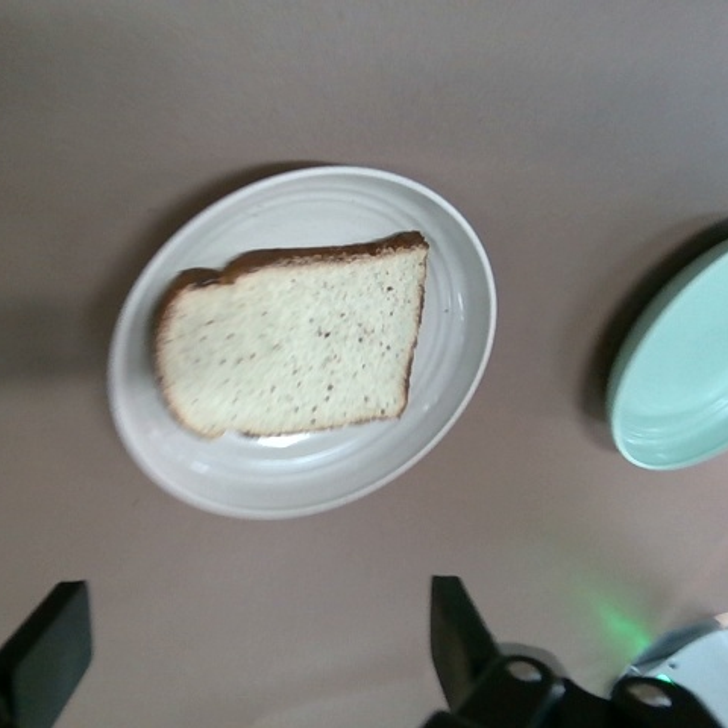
Question: Is the bread too far for the gripper's fingertips, given they can travel 300 millimeters at most? (Y/N)
Answer: N.

Question: If the camera-carrying gripper advances 200 millimeters, do the fingertips travel past the point even with the plate seen at (460, 302)? (Y/N)
Answer: Y.

Question: I need the bread at the plate seen at (460, 302). Do I move it left or right in the picture?
Answer: right

